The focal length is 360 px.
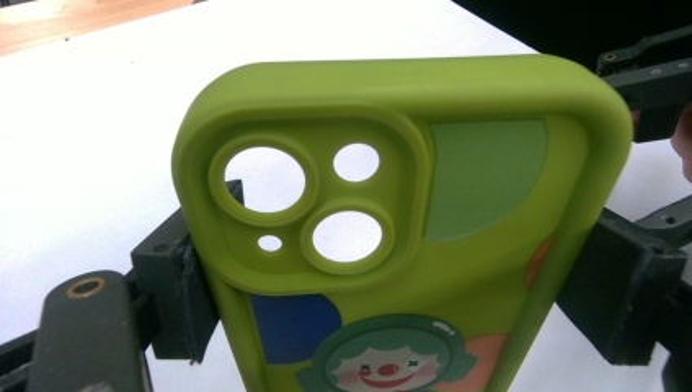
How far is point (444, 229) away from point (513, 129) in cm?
2.3

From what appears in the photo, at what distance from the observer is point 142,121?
0.842 ft

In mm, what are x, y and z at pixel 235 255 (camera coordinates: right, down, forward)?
(-22, 12, 71)

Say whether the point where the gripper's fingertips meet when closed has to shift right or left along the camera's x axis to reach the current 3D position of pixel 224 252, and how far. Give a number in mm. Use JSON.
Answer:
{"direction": "left", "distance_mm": 34}

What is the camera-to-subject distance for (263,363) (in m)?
0.091

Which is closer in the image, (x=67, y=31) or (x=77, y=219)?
(x=77, y=219)

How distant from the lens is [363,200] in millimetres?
67

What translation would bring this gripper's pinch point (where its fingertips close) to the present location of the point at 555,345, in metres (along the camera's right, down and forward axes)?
(0.121, 0.091, 0.108)

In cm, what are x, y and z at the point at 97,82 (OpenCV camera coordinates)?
(-19.1, -8.7, 26.9)

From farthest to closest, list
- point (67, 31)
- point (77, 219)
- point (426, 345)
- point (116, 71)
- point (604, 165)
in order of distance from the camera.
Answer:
point (67, 31), point (116, 71), point (77, 219), point (426, 345), point (604, 165)

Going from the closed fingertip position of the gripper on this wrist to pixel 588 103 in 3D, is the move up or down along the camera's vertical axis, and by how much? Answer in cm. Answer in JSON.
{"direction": "up", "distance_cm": 1.7}

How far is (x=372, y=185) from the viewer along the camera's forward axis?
2.60 inches

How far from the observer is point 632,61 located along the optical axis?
18.8 centimetres

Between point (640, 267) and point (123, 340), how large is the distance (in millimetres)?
88

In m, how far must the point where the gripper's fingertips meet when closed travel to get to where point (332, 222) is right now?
0.129

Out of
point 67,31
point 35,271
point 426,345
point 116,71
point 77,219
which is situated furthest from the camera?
point 67,31

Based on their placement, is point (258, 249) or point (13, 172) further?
point (13, 172)

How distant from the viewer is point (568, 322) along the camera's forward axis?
0.754 ft

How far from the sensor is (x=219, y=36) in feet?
1.078

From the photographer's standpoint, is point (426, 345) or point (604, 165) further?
point (426, 345)

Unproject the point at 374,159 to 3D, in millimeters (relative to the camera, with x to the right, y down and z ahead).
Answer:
(22, -29, 278)

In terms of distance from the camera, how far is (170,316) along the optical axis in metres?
0.071

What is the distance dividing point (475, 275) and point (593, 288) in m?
0.024

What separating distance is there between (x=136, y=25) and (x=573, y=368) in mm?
429

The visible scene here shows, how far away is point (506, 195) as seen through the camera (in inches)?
2.67

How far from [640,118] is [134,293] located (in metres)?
0.238

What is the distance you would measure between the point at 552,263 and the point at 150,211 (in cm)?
21.9
